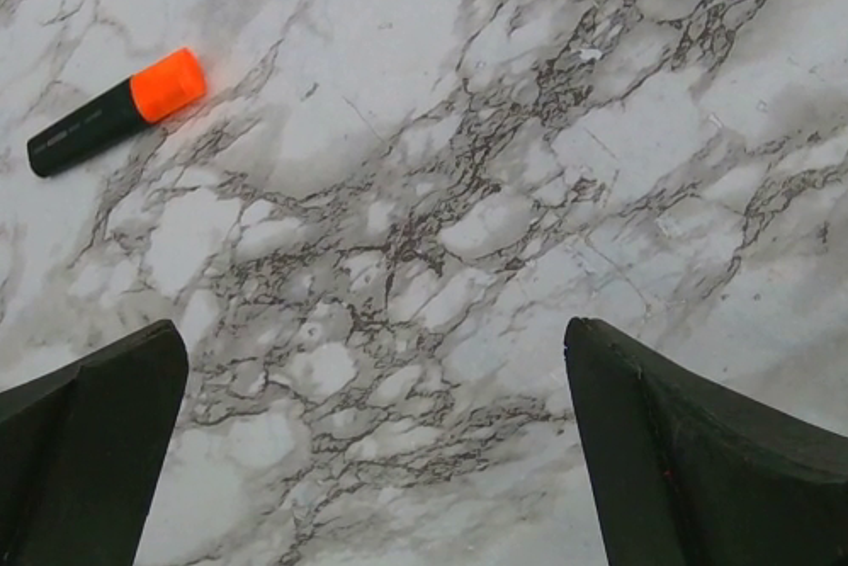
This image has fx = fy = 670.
Input: How far does the camera sit from the marker at pixel column 113, row 116?
Output: 0.330m
Input: Do we move right or left to line up with the marker at pixel column 113, row 116?
Output: Left
